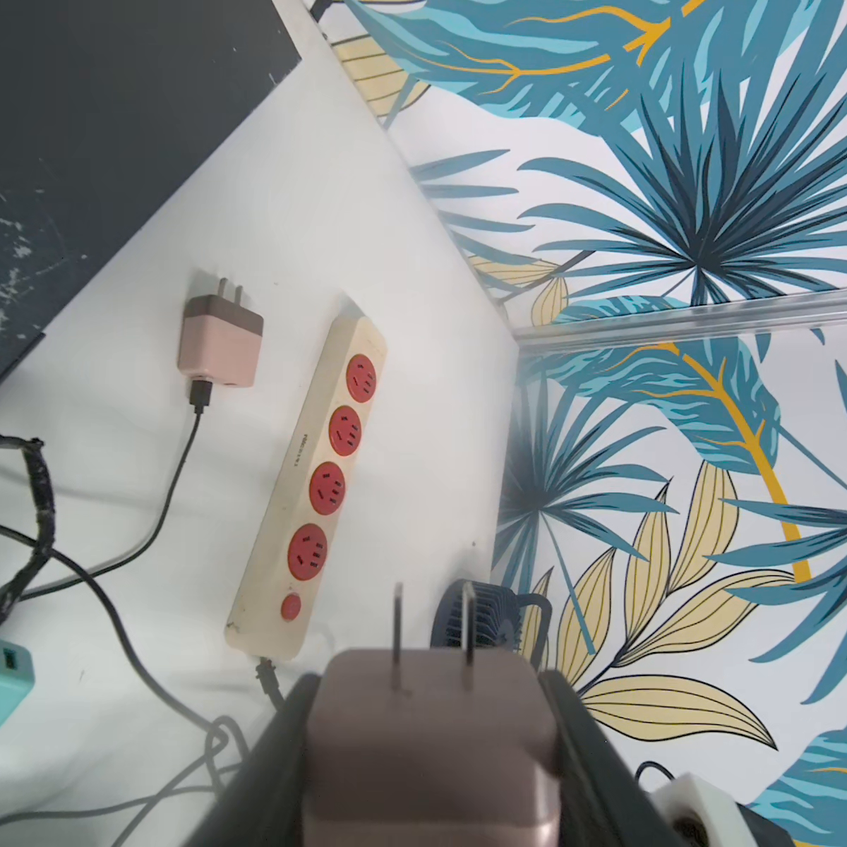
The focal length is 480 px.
> After mirroring the image left-to-right, is the plug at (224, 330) on the left or right side?
A: left B: right
B
> If you cut the picture in two and binned the half with the power strip, which half, left or right, did you bin?
A: right B: left
B
